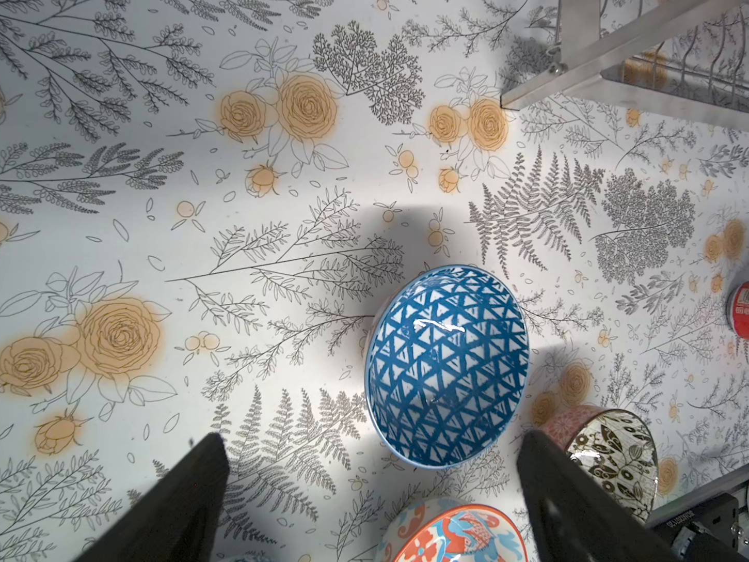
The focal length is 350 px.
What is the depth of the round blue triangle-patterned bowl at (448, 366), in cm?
23.6
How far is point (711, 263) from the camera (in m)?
0.397
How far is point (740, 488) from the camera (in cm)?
43.7
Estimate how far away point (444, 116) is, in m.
0.269
